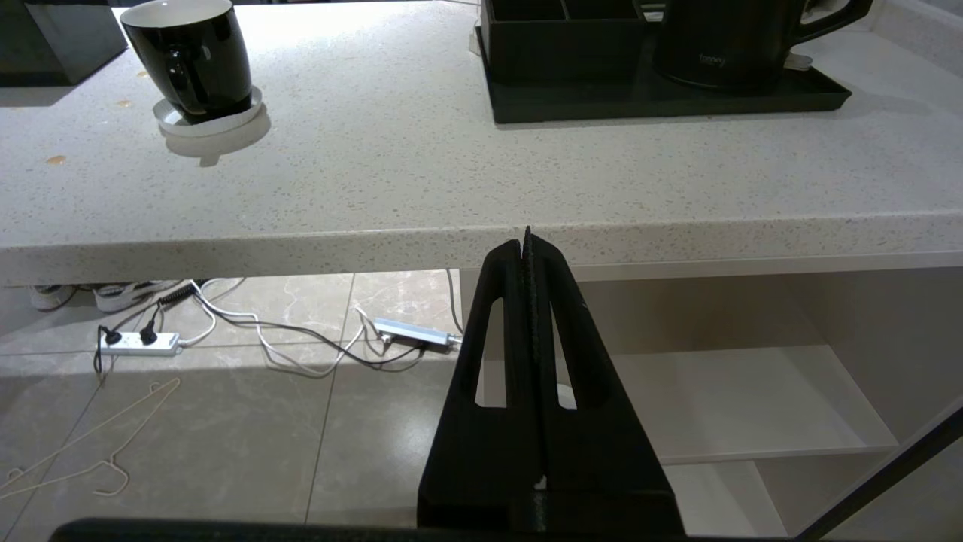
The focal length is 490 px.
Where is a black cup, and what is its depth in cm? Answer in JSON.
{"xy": [185, 36], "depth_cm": 39.3}
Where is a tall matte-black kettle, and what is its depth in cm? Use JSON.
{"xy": [727, 38], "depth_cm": 47.9}
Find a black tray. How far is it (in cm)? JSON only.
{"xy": [533, 102], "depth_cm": 47.5}
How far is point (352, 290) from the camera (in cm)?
151.3
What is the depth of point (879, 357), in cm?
68.2
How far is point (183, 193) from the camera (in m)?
0.376
